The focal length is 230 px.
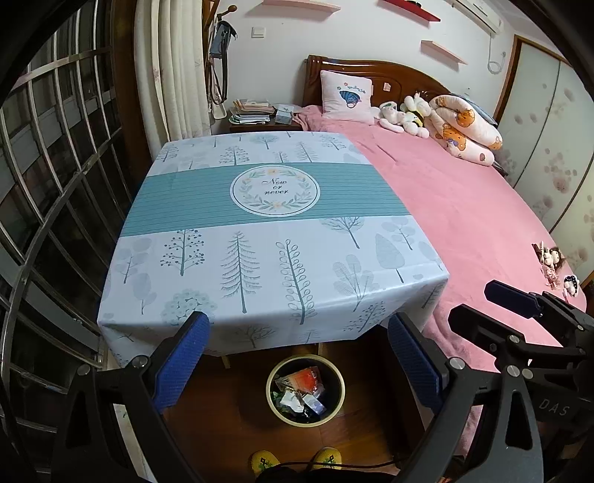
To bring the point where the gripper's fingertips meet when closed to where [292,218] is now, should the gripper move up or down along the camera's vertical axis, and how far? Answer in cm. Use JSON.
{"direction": "up", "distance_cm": 9.8}

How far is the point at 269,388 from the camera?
587 millimetres

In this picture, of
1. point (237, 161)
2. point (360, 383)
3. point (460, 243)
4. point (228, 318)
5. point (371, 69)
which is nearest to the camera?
point (228, 318)

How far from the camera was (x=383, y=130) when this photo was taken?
1281mm

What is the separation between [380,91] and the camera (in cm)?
134.7

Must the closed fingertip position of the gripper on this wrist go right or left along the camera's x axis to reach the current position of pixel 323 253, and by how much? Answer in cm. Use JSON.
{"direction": "right", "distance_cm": 4.7}

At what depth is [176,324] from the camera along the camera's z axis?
28.9cm

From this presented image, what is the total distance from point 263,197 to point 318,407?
0.660 m

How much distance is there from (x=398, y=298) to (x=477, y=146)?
1.799 meters

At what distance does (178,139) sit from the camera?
0.774m

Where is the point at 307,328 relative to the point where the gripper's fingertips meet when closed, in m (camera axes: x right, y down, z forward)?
(0.021, 0.101, 0.255)

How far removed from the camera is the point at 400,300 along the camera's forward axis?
0.395 metres

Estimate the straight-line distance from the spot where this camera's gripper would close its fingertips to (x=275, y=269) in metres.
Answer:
0.238

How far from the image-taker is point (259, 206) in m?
0.459

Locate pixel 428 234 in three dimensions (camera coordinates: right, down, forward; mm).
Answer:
(439, -54, 669)

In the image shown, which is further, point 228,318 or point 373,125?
point 373,125

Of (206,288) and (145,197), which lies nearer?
(206,288)

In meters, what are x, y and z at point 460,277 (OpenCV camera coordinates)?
(0.505, 0.080, 0.567)

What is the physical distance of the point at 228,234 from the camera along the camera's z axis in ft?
1.326

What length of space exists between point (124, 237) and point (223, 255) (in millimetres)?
235

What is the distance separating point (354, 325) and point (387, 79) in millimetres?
1789

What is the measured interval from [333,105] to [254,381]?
5.138ft

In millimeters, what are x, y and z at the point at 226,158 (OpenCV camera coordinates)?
(-195, -258, 581)

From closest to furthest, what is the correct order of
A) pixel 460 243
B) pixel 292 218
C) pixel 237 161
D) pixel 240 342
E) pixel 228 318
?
pixel 228 318 < pixel 240 342 < pixel 292 218 < pixel 237 161 < pixel 460 243

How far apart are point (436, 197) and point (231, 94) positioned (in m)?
1.447

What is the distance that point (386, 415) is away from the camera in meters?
0.726

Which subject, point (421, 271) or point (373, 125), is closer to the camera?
point (421, 271)
